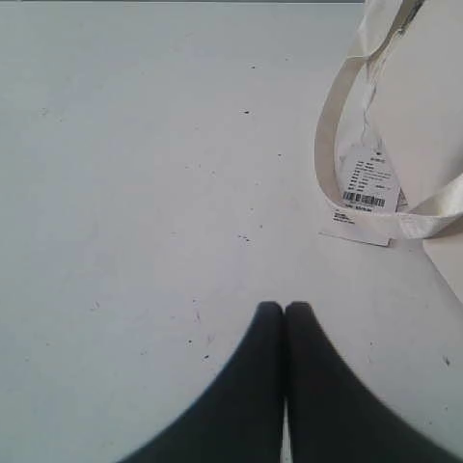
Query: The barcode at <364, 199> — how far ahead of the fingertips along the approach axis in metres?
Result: ~0.239 meters
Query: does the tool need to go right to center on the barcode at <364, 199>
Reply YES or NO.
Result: YES
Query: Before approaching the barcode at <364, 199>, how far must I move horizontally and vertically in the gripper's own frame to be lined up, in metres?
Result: right: 0.065 meters, down: 0.047 meters
